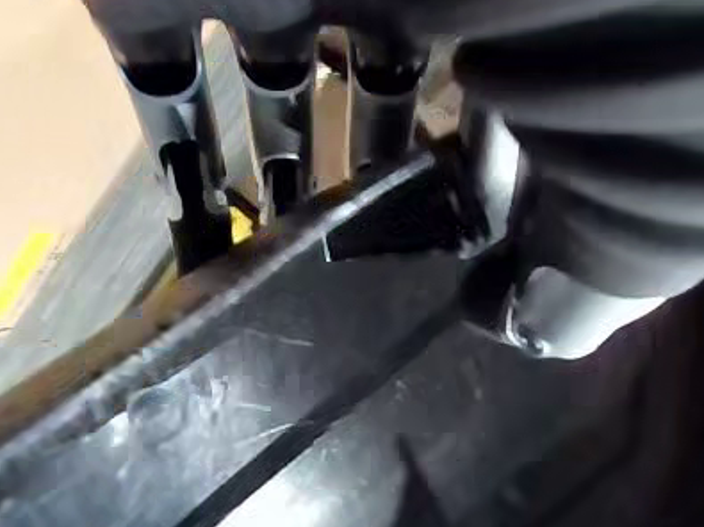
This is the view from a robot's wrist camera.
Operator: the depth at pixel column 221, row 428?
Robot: 13.1 cm
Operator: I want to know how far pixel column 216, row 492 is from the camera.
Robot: 13.5 cm
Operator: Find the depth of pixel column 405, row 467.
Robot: 17.0 cm
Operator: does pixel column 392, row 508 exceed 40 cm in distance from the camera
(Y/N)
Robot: N
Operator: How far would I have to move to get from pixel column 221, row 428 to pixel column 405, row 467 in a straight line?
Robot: 6.8 cm
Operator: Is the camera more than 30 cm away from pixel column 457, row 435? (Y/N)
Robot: N
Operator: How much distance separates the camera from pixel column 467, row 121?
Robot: 9.5 cm
